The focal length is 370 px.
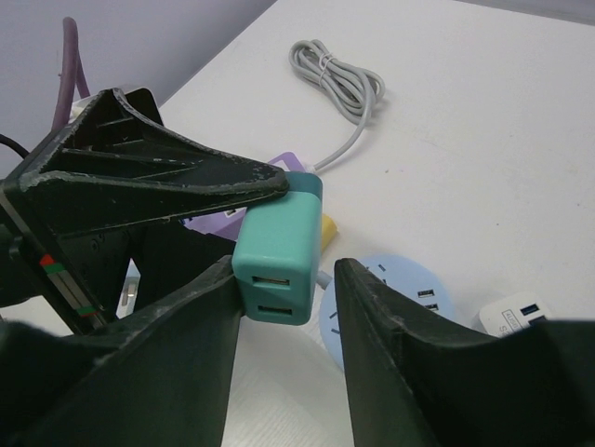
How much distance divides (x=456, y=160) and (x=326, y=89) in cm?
18.3

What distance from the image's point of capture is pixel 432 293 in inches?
11.51

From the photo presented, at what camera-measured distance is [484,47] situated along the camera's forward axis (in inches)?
17.70

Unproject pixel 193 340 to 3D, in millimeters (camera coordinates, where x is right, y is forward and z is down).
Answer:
(-23, 83, 27)

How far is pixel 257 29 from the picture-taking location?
59.8cm

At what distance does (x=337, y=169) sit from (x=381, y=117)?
8.9 centimetres

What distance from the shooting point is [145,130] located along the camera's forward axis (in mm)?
161

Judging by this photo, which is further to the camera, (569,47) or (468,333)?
(569,47)

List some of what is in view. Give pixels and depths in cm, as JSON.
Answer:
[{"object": "round blue socket block", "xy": [415, 276], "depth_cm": 30.2}]

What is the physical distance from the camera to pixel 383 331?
77 millimetres

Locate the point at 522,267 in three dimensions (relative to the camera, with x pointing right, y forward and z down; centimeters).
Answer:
(19.6, 31.1, 4.0)

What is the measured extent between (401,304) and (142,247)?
14.2 centimetres

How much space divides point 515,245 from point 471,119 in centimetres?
15.5

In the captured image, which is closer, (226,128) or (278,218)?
(278,218)

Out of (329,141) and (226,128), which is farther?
(226,128)

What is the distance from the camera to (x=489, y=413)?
0.138 feet

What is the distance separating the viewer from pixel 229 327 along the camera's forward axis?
0.125 m

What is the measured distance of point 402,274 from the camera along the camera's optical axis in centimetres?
30.6
